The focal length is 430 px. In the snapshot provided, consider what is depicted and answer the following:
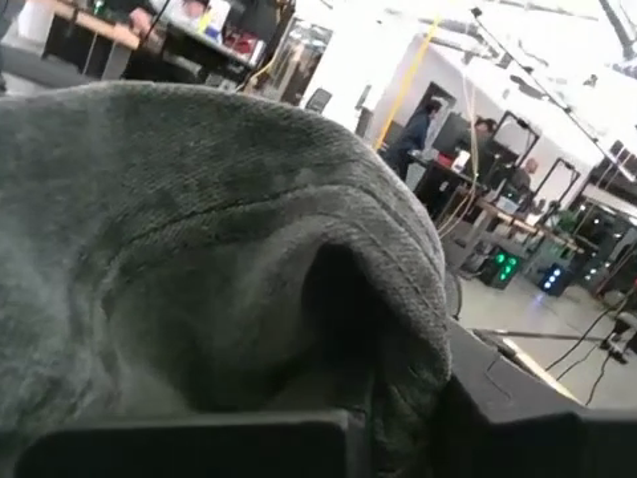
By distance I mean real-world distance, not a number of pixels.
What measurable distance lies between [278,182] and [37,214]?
0.052 m

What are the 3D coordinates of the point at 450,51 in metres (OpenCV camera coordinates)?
(1.452, -2.060, 4.622)

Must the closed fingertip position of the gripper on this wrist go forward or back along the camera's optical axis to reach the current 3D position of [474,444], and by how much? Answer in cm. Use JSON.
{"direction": "back", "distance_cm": 4.9}

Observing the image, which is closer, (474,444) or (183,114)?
(474,444)

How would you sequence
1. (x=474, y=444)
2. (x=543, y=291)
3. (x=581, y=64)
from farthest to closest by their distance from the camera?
1. (x=543, y=291)
2. (x=581, y=64)
3. (x=474, y=444)

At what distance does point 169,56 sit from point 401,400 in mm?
2841

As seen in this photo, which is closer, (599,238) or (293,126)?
(293,126)

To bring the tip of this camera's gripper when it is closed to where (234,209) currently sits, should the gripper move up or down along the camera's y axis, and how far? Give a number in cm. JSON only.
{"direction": "up", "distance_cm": 2.7}

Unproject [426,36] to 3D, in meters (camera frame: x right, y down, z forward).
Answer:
(1.183, -2.206, 4.611)

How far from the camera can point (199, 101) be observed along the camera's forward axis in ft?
0.311

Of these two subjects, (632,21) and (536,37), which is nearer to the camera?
(632,21)

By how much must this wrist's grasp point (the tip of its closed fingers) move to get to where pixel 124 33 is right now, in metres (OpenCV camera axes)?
(-0.913, -0.969, 1.936)

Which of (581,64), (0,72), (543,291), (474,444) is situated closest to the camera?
(474,444)

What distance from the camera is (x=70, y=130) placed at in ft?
0.314

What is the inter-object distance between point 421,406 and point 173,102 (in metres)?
0.080

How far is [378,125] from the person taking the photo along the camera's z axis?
4.846 metres

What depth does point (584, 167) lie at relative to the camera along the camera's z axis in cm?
454.2

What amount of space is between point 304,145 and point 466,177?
14.442 ft

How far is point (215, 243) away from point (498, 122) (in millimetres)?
4951

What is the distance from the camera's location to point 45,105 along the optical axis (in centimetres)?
9.6

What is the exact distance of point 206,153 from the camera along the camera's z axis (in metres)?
0.096

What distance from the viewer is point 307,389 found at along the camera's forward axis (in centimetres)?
6.4

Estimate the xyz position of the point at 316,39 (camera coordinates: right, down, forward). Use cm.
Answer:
(-1.5, -219.2, 473.1)

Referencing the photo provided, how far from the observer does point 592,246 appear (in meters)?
4.578

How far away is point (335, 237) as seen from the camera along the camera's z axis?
0.082 m

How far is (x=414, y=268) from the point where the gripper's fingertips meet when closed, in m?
0.032

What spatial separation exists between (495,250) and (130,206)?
495.3 cm
